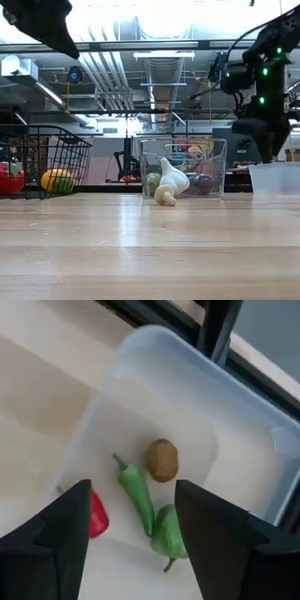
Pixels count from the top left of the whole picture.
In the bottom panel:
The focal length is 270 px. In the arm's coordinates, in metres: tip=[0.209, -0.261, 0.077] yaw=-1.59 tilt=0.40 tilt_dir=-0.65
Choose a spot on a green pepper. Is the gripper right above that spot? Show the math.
Green pepper: pixel (168, 529)
Spot straight below the gripper: (101, 471)
Offset right in the image ≈ 0.043 m
Offset up in the image ≈ -0.039 m
Image right, in the arm's axes = (cos(yaw), sin(yaw)) = (cos(-1.59), sin(-1.59)) = (-0.019, -1.000)
Image up, in the arm's axes = (-sin(yaw), cos(yaw)) = (1.000, -0.019)
Move = offset right · image right + offset up · image up = 0.043 · (-0.019, -1.000) + (-0.039) · (1.000, -0.019) = (-0.040, -0.042) m
Goal = tip + move = (0.209, -0.261) + (-0.040, -0.042) = (0.169, -0.303) m
Length of the move = √((-0.040)² + (-0.042)²) = 0.058 m
Lined up (within 0.02 m)? 0.058 ≥ 0.02, so no
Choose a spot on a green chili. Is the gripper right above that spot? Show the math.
Green chili: pixel (136, 492)
Spot straight below the gripper: (101, 471)
Offset right in the image ≈ 0.022 m
Offset up in the image ≈ -0.014 m
Image right, in the arm's axes = (cos(yaw), sin(yaw)) = (cos(-1.59), sin(-1.59)) = (-0.019, -1.000)
Image up, in the arm's axes = (-sin(yaw), cos(yaw)) = (1.000, -0.019)
Move = offset right · image right + offset up · image up = 0.022 · (-0.019, -1.000) + (-0.014) · (1.000, -0.019) = (-0.014, -0.022) m
Goal = tip + move = (0.209, -0.261) + (-0.014, -0.022) = (0.195, -0.283) m
Length of the move = √((-0.014)² + (-0.022)²) = 0.026 m
Lined up (within 0.02 m)? 0.026 ≥ 0.02, so no
